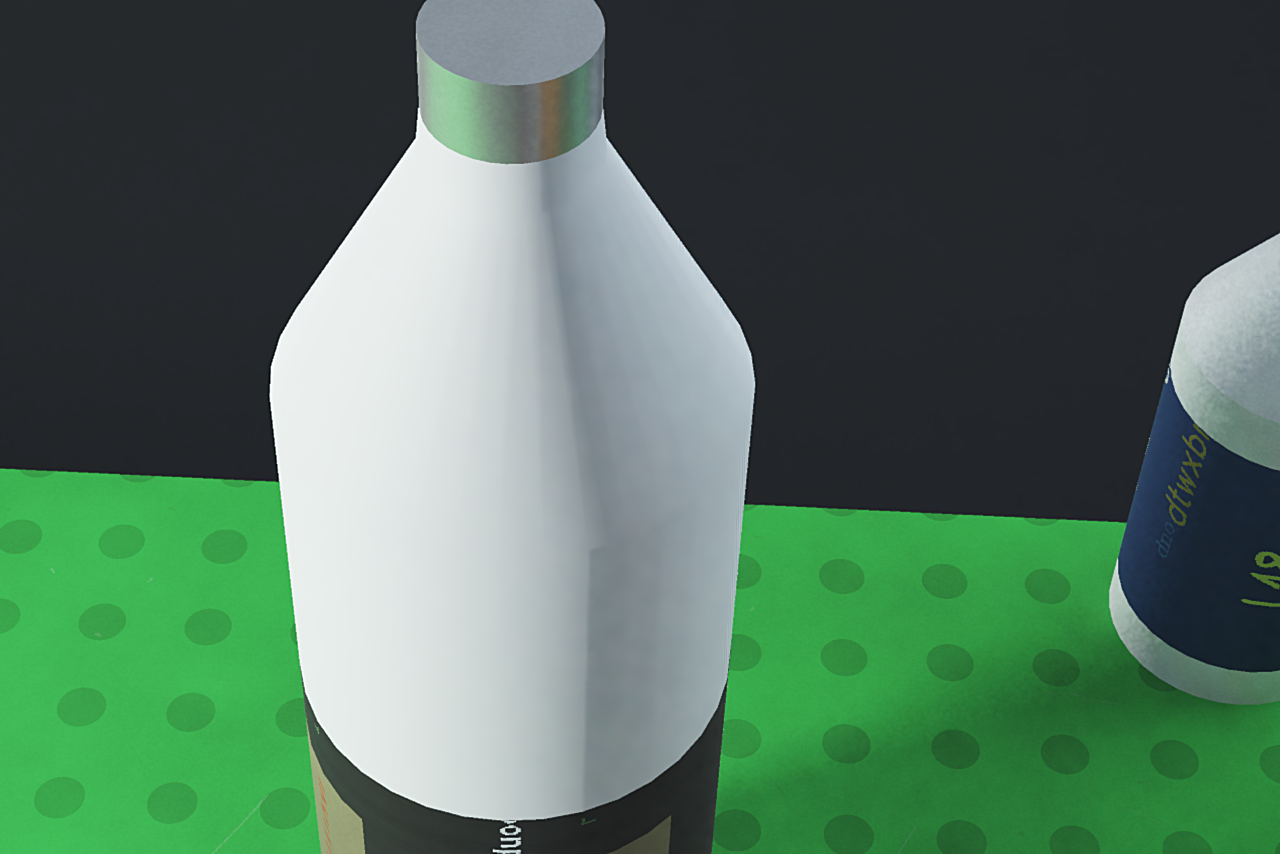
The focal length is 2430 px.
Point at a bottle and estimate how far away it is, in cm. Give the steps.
Location: (513, 475)
Edges: (274, 427), (750, 427)
Apparent span = 750 − 274 = 476 px
Actual span ≈ 8.4 cm
Distance = focal length × actual span ÷ apparent span = 2430 × 8.4 ÷ 476 = 42.9 cm
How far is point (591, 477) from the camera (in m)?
0.410
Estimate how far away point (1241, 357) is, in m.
0.612
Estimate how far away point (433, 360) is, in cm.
40.3
